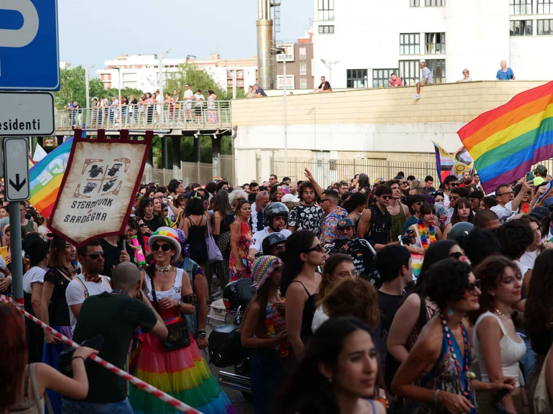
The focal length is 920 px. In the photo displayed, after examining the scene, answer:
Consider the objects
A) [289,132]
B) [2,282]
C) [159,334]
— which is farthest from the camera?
[289,132]

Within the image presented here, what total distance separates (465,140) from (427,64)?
49.5 m

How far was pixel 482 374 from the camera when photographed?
496cm

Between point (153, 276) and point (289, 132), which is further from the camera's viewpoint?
point (289, 132)

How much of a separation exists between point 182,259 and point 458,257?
10.3 ft

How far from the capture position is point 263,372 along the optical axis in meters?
6.25

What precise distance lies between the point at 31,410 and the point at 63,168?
338 inches

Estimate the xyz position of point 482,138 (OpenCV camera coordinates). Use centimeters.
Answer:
(323, -107, 1443)

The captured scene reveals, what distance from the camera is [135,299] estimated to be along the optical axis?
570 cm

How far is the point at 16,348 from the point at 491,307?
2579 millimetres

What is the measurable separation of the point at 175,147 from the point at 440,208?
43827 millimetres

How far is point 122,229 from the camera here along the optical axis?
6.88 metres

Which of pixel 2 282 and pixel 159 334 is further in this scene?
pixel 2 282

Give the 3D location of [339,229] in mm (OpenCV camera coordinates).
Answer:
(690, 251, 10015)

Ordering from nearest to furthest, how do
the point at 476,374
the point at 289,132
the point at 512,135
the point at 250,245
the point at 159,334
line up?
the point at 476,374, the point at 159,334, the point at 250,245, the point at 512,135, the point at 289,132

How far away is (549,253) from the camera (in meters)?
5.50

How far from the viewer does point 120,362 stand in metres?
5.55

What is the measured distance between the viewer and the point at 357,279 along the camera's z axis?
5225mm

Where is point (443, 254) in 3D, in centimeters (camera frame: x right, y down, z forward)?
(108, 31, 594)

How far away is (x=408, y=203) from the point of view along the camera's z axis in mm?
12041

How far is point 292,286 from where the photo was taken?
5941 mm

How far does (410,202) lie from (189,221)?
316 centimetres

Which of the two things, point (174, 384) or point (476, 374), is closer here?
point (476, 374)
